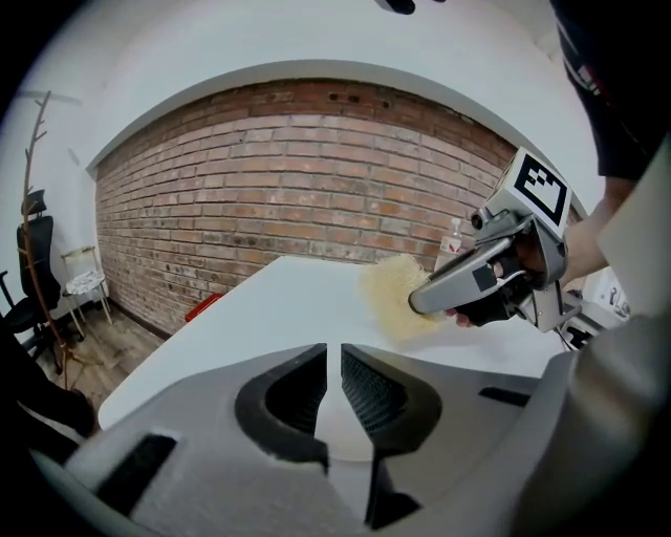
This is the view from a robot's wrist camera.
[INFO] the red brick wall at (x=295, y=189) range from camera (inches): 20.6
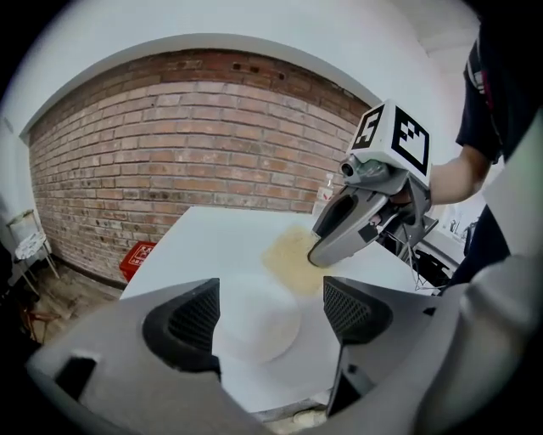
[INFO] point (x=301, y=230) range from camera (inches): 5.9
